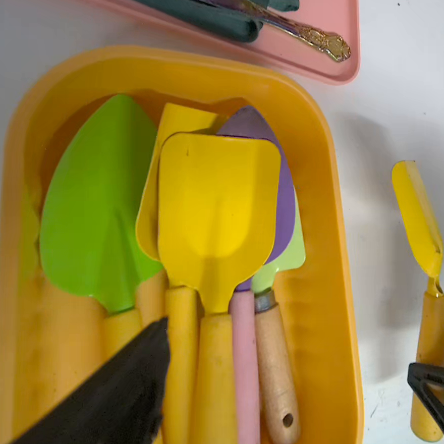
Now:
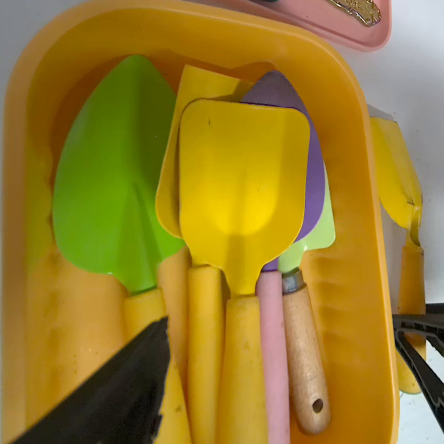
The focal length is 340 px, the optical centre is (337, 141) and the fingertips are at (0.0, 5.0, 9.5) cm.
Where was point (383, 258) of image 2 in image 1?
[349, 275]
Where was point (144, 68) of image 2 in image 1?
[128, 106]
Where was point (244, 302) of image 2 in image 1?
[217, 320]
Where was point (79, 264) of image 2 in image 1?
[63, 287]
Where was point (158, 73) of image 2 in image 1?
[141, 111]
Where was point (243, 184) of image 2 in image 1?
[219, 210]
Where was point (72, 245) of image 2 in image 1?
[56, 269]
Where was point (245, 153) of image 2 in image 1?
[220, 181]
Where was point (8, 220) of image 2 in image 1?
[2, 244]
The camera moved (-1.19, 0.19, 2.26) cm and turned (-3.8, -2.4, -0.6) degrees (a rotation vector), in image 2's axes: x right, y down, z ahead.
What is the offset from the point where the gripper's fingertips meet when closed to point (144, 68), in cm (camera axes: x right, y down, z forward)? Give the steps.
In image 1: (128, 106)
Lens distortion: small, but non-square pixels can throw off triangulation
Estimated depth ≈ 16.9 cm
Right of the camera ≈ -9.6 cm
Down from the camera ≈ -3.4 cm
From the fingertips = (right, down, depth) - fingertips = (-9.6, -3.4, 16.9) - (0.0, 5.0, 9.5) = (-9.6, -8.4, 7.4) cm
Between the fingers? no
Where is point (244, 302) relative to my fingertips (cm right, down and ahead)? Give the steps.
In image 1: (217, 320)
Lens distortion: small, but non-square pixels can throw off triangulation
Estimated depth ≈ 17.7 cm
Right of the camera ≈ -4.9 cm
Down from the camera ≈ 7.8 cm
From the fingertips = (right, down, depth) - fingertips = (-4.9, 7.8, 17.7) - (0.0, 5.0, 9.5) = (-4.9, 2.8, 8.2) cm
Between the fingers? no
